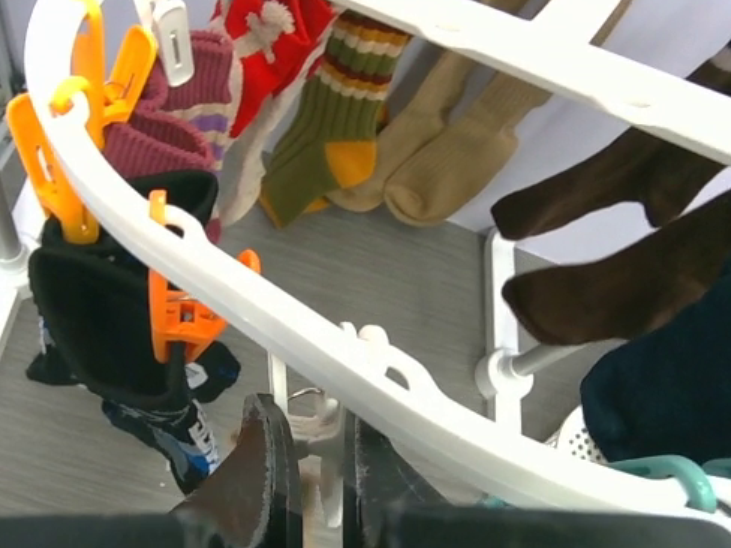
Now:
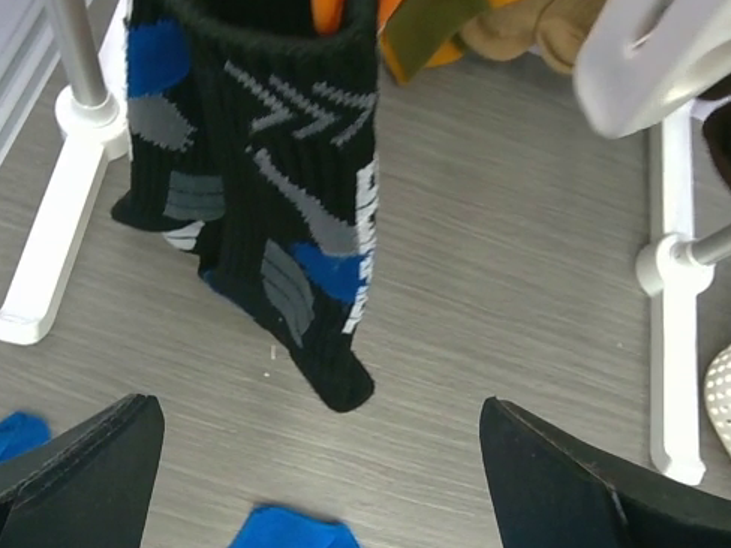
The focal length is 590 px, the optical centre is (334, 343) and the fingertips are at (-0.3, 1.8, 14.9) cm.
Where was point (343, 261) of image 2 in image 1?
[195, 456]
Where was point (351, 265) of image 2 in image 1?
[200, 458]
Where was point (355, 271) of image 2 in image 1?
[204, 460]
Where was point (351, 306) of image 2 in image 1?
[207, 472]
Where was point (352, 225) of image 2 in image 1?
[193, 444]
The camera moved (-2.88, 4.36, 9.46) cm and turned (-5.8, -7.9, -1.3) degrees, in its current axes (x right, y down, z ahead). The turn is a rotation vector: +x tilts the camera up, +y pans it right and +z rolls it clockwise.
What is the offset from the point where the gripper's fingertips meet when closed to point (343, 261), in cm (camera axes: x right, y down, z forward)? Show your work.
Same point in image 1: (195, 456)
Lens distortion: small
With the camera's turn undone = (195, 456) rotated by (5.8, 7.9, 1.3) degrees = (278, 391)
Parallax in y = 391 - 261 = 130 px
Pixels from centre = 391 - 343 = 48 px
Depth = (focal length * move down - pixels from centre * move ahead) / parallax = (590 * 4.36 - 48 * 9.46) / 130 = (2572.4 - 454.08) / 130 = 2118.32 / 130 = 16.3 cm
Right of the camera = (x - centre x) * depth / focal length = (343 - 334) * 16.3 / 590 = 0.2 cm
Down from the camera = (y - centre y) * depth / focal length = (261 - 343) * 16.3 / 590 = -2.3 cm
Offset = (right, down, depth) - fingertips = (0.2, -2.3, 16.3) - (-0.3, 1.8, 14.9) = (0.5, -4.1, 1.4) cm
Between the fingers? no
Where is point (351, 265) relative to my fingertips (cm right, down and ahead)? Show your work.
Same point in image 1: (200, 458)
Lens distortion: small
With the camera's turn undone = (200, 458) rotated by (5.8, 7.9, 1.3) degrees = (283, 393)
Parallax in y = 393 - 265 = 128 px
Pixels from centre = 393 - 343 = 50 px
Depth = (focal length * move down - pixels from centre * move ahead) / parallax = (590 * 4.36 - 50 * 9.46) / 128 = (2572.4 - 473) / 128 = 2099.4 / 128 = 16.4 cm
Right of the camera = (x - centre x) * depth / focal length = (351 - 334) * 16.4 / 590 = 0.5 cm
Down from the camera = (y - centre y) * depth / focal length = (265 - 343) * 16.4 / 590 = -2.2 cm
Offset = (right, down, depth) - fingertips = (0.5, -2.2, 16.4) - (-0.3, 1.8, 14.9) = (0.8, -4.0, 1.5) cm
Between the fingers? no
